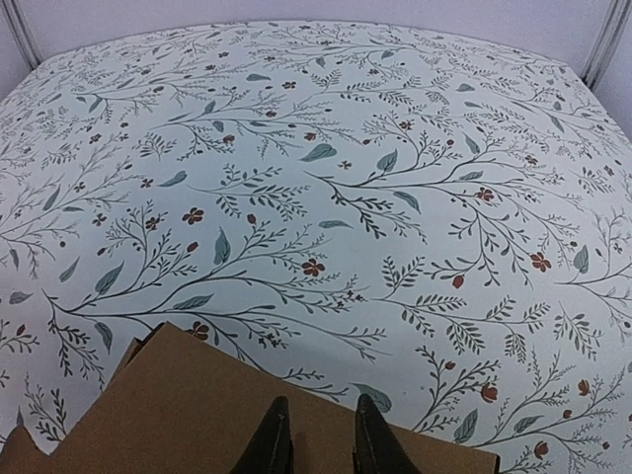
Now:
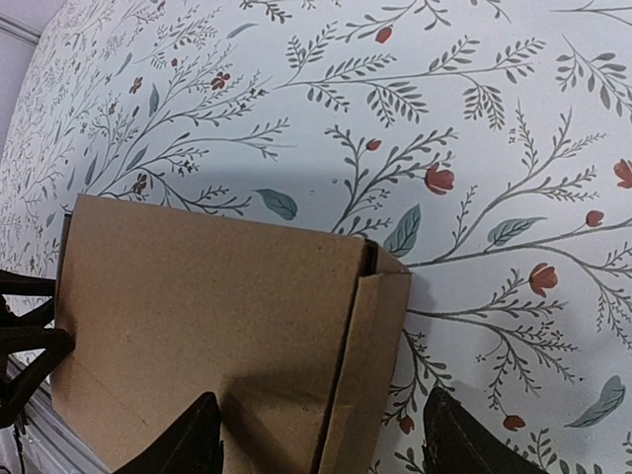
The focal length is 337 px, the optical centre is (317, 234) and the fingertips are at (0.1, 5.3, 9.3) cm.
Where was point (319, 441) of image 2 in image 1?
out of view
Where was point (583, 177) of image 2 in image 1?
[562, 391]
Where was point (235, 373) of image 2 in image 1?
out of view
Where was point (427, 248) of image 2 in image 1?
[480, 436]
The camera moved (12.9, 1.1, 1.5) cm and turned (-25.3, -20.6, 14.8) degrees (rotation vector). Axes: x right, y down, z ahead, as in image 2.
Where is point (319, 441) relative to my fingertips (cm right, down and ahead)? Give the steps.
Same point in image 1: out of view, so can't triangulate
Depth by eye ≈ 8.0 cm
Right of the camera ≈ 0.1 cm
Down from the camera ≈ 5.6 cm
From the fingertips = (right, down, depth) - fingertips = (0.1, 5.6, 8.0) - (0.1, 5.3, 9.3) = (0.0, 0.3, -1.3) cm
Between the fingers? yes
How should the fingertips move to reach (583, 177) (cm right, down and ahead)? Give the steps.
Same point in image 1: (562, 391)
Lens distortion: too large to triangulate
Depth by eye ≈ 10.2 cm
Right of the camera ≈ 10.4 cm
Down from the camera ≈ -2.2 cm
From the fingertips = (right, down, depth) - fingertips = (10.4, -2.2, 10.2) - (0.1, 5.3, 9.3) = (10.3, -7.5, 0.9) cm
Between the fingers? no
